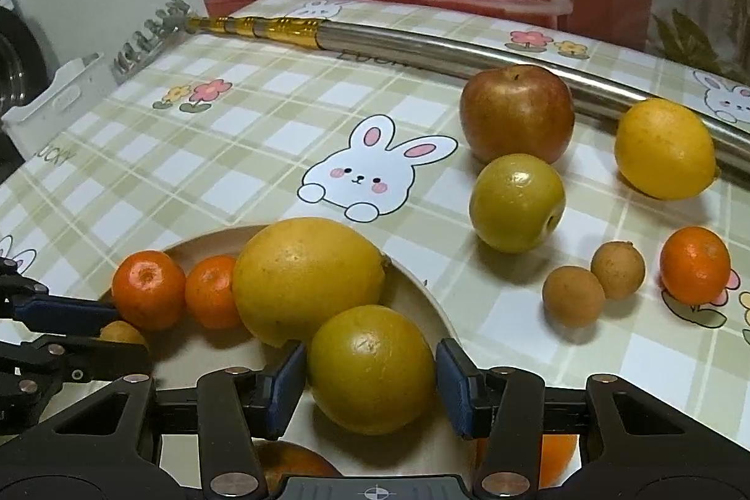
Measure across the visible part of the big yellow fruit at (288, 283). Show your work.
Actual span ≈ 5.8 cm
Opposite edges: (239, 312), (366, 238)
Span in the image = √((366 - 239)² + (312 - 238)²) = 147 px
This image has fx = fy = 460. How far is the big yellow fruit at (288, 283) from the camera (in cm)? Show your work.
Depth = focal length × actual span / span in the image = 460 × 5.8 / 147 = 18.1 cm
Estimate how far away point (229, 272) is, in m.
0.203
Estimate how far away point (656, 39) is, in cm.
50.0
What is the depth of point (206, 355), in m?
0.205
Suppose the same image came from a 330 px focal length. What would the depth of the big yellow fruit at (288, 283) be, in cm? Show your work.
Depth = focal length × actual span / span in the image = 330 × 5.8 / 147 = 13.0 cm
